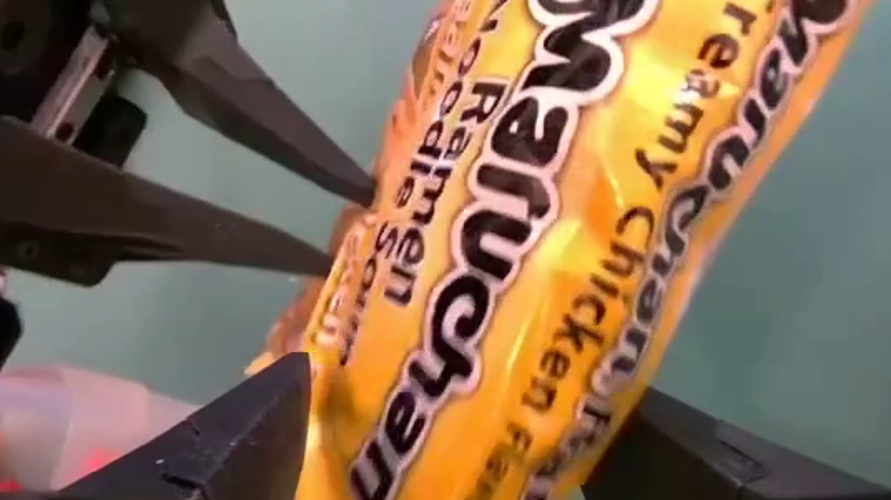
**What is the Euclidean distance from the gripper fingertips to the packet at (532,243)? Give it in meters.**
Around 0.046m

